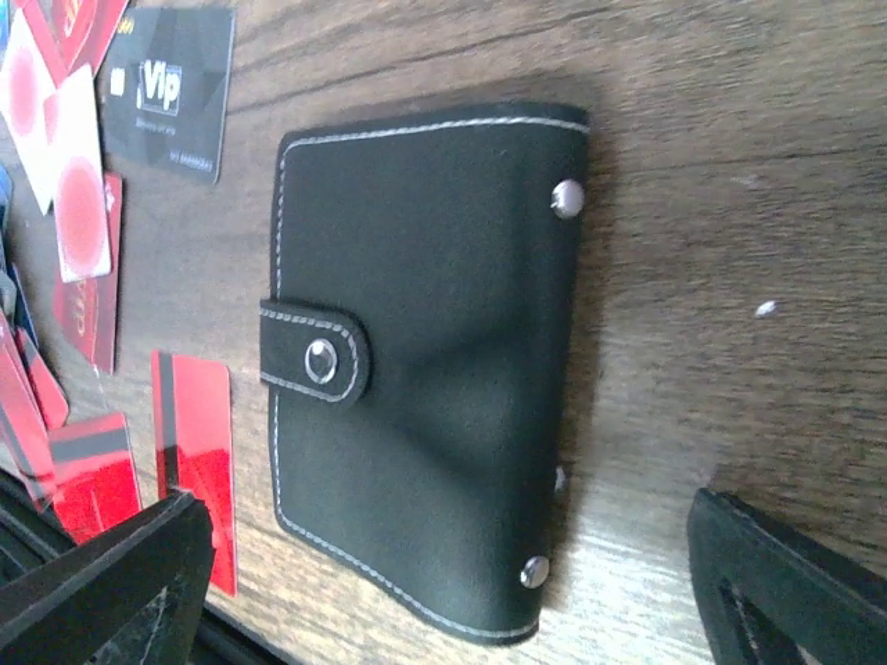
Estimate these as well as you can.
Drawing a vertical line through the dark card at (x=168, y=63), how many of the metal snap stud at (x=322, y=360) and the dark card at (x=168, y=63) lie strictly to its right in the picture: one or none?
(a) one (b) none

a

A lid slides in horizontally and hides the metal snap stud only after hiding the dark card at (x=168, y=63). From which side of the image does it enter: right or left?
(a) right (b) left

b

